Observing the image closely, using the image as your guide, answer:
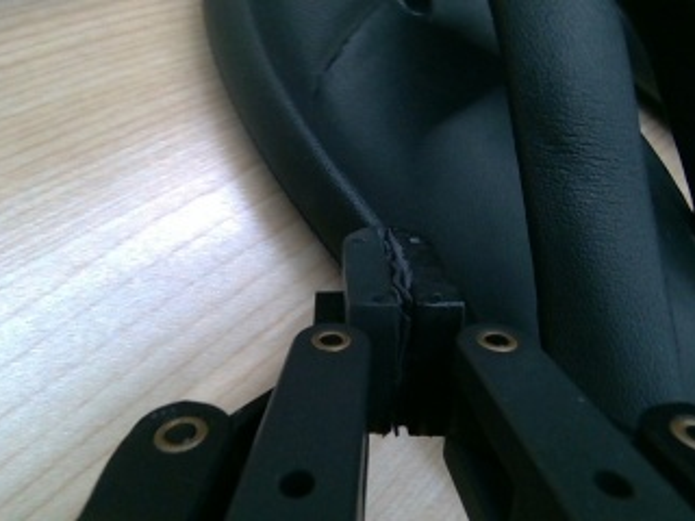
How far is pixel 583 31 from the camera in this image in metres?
0.081

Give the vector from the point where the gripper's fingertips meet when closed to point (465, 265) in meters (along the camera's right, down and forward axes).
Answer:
(0.025, -0.005, 0.017)

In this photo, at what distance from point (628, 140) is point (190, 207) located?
9.6cm

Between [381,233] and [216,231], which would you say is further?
[216,231]

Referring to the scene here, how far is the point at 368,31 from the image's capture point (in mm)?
151

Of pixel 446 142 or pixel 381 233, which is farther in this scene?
pixel 446 142

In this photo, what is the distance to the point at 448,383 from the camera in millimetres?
83

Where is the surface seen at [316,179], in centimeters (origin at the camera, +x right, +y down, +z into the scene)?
(-0.7, -1.7, 10.1)

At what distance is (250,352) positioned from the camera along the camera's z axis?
11.4 cm

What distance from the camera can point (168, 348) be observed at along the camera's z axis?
0.353 ft

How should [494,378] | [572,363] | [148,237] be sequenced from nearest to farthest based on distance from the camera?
[494,378]
[572,363]
[148,237]

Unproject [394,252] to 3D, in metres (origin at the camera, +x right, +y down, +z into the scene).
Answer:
(0.009, -0.001, 0.093)

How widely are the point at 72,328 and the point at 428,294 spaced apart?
0.256ft

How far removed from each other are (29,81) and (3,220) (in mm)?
37

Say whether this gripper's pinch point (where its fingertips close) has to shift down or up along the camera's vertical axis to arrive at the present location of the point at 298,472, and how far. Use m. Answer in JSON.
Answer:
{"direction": "down", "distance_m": 0.017}

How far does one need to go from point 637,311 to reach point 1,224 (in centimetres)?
13.0

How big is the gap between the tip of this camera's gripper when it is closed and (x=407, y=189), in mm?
32

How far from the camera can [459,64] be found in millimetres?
160

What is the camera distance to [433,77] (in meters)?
0.153

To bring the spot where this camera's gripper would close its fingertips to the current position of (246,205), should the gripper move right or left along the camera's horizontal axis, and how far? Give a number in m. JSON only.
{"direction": "left", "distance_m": 0.034}

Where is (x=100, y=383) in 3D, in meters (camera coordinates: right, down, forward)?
(-0.054, 0.027, 0.101)

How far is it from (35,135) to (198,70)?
0.045 m

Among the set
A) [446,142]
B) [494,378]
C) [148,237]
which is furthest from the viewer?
[446,142]

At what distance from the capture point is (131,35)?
126mm

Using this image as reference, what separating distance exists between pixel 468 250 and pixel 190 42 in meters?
0.098

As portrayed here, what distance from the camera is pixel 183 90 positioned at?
4.98 inches

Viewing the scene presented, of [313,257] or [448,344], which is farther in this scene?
[313,257]
